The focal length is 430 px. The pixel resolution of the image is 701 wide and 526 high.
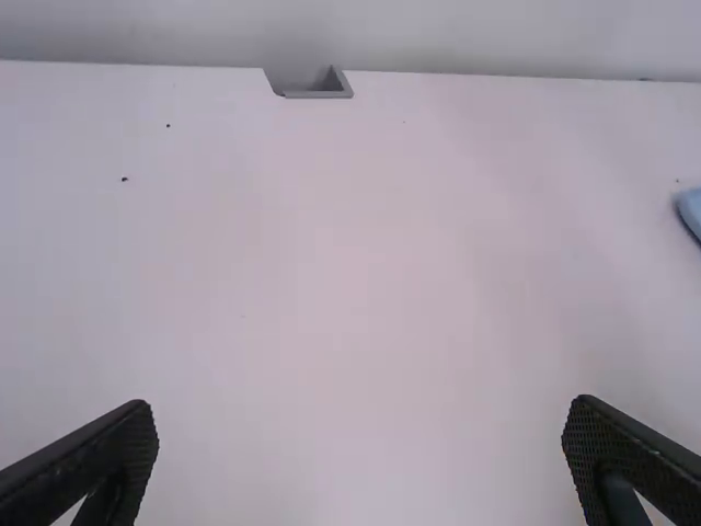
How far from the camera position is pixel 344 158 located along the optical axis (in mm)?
299

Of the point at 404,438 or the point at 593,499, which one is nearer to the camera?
the point at 593,499

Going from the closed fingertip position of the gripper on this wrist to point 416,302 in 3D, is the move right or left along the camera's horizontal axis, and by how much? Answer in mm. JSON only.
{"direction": "right", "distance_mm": 34}

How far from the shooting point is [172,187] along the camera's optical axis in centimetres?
23.7

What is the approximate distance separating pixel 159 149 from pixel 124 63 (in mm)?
92

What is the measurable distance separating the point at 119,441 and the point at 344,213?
0.209 m

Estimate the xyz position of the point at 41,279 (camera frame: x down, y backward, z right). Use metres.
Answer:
(0.006, -0.190, -0.143)

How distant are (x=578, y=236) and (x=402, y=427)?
241 millimetres

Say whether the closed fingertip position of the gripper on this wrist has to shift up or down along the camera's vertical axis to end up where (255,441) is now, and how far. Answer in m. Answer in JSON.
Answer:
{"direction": "down", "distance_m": 0.044}

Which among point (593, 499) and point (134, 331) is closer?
point (593, 499)

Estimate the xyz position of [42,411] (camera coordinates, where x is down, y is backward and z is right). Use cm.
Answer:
(5.7, -16.8, -12.6)

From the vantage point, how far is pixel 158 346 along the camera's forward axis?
195 mm

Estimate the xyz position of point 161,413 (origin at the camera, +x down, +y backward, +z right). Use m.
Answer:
(0.063, -0.183, -0.086)

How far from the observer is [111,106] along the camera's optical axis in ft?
0.813

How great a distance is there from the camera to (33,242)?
0.645 feet

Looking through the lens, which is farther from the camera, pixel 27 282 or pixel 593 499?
pixel 27 282

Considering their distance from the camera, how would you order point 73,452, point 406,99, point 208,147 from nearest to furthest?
1. point 73,452
2. point 208,147
3. point 406,99

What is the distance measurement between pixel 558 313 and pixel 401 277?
0.411 ft

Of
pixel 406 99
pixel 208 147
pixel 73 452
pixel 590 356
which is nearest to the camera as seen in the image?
pixel 73 452

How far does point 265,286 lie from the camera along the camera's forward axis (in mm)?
230

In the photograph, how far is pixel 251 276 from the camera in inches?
9.04

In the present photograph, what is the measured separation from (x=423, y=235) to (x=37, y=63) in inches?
9.92

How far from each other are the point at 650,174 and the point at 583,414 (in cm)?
48.3

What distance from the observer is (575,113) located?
46.7 cm

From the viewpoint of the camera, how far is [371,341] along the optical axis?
0.239 m

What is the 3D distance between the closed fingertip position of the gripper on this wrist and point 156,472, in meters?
0.124

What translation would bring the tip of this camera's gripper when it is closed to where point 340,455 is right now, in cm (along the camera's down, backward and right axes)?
(5.5, -10.8, -1.0)
